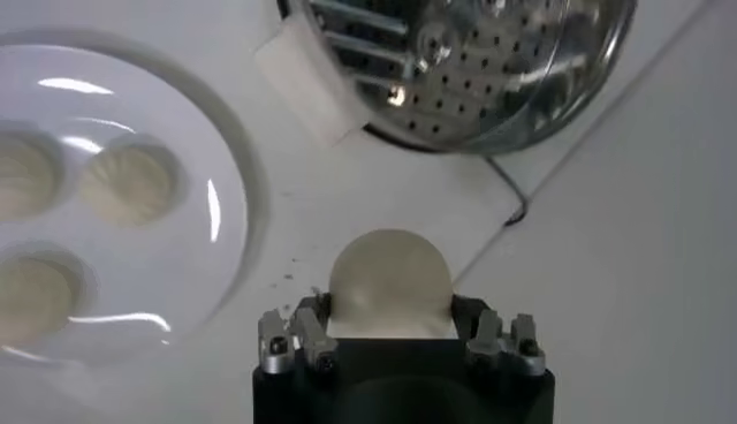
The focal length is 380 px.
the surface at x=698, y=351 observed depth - 0.81 m
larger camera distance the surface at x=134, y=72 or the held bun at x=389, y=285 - the surface at x=134, y=72
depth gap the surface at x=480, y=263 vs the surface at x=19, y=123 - 0.22 m
